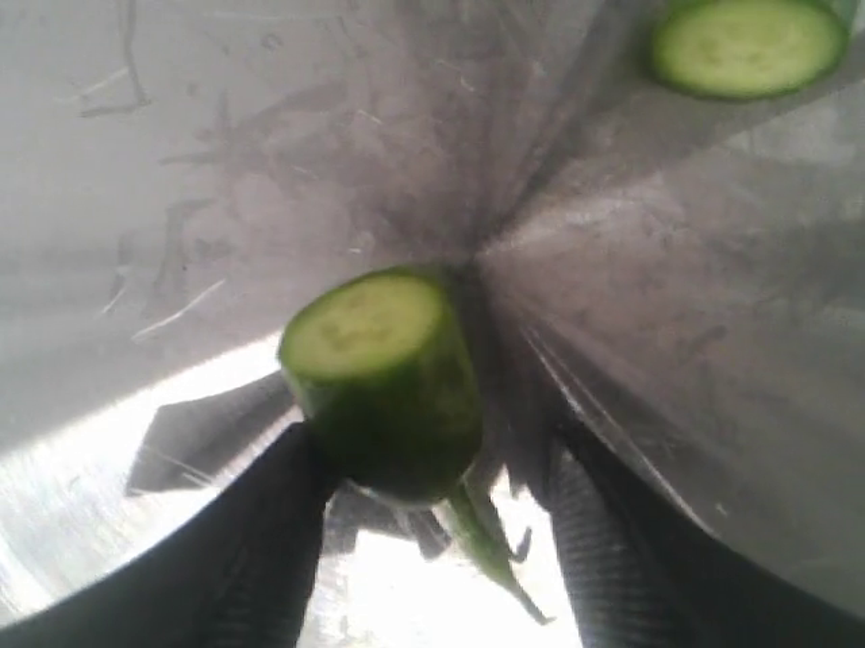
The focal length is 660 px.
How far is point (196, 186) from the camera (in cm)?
12.1
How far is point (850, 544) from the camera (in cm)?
12.1
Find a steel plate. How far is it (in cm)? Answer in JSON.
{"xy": [202, 162], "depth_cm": 12.1}
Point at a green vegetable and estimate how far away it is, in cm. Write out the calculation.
Location: (385, 390)
Edge pixels: (344, 285), (440, 498)
Apparent size = sqrt((440 - 344)^2 + (498 - 285)^2) = 234 px
Actual size: about 3.7 cm
Depth = focal length * actual size / apparent size = 660 * 3.7 / 234 = 10.4 cm
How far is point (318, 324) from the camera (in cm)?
10.4
